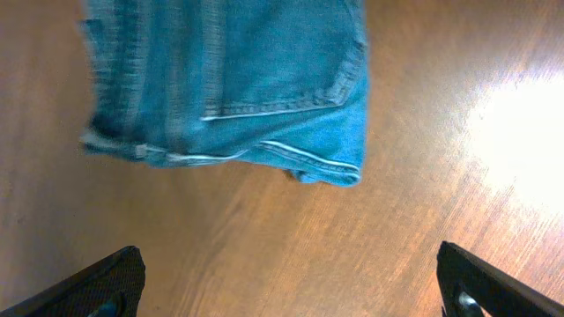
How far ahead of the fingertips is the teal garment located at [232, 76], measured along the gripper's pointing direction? Roughly 20.3 centimetres ahead of the tips.
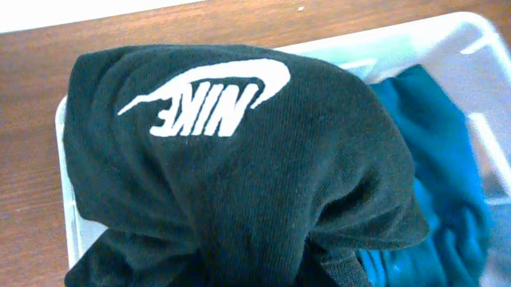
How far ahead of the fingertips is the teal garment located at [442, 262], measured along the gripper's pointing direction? Roughly 9.7 centimetres ahead of the tips.
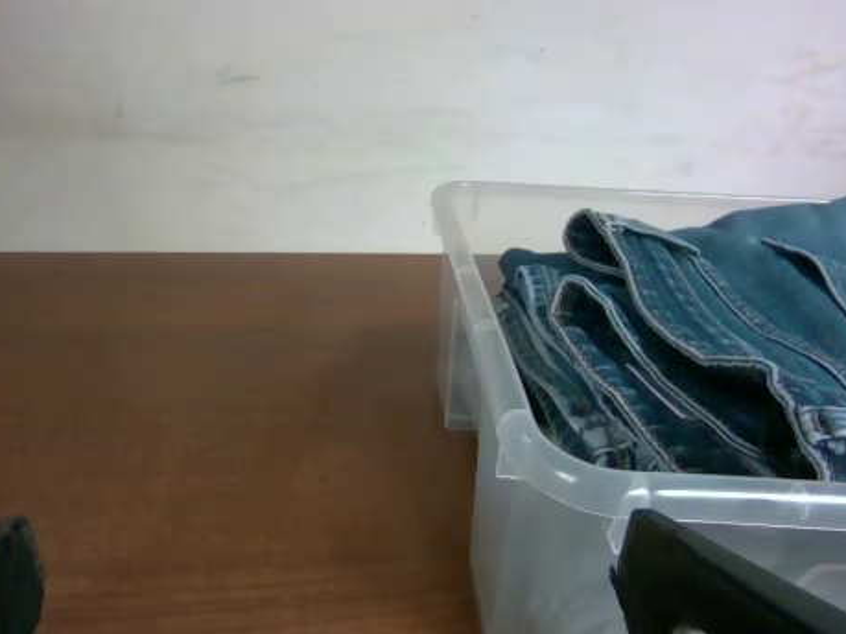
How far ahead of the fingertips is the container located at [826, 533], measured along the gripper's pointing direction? Roughly 5.4 centimetres ahead of the tips.
